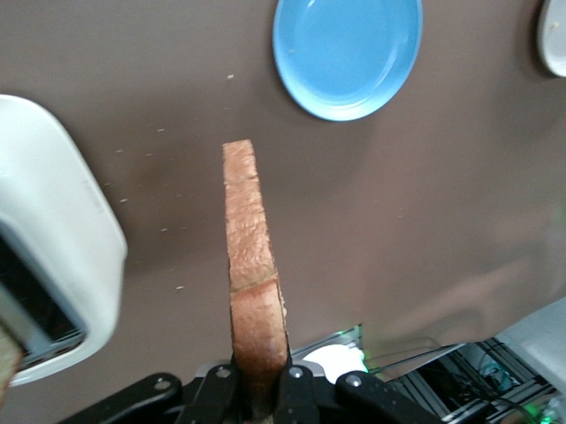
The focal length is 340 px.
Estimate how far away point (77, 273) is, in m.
0.278
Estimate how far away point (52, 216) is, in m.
0.260
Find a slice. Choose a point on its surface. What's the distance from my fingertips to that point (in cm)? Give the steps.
Where the fingertips would meet: pixel (264, 345), depth ≈ 16.4 cm
Slice: pixel (251, 256), depth ≈ 12.9 cm
Forward = object depth - fingertip depth = 12.9 - 16.4 = -3.5 cm
Right of the fingertips ≈ -0.3 cm
Down from the fingertips ≈ -4.7 cm
Total distance = √(forward² + right² + down²) = √((-3.5)² + (-0.3)² + (-4.7)²) = 5.9 cm
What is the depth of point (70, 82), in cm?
35.0
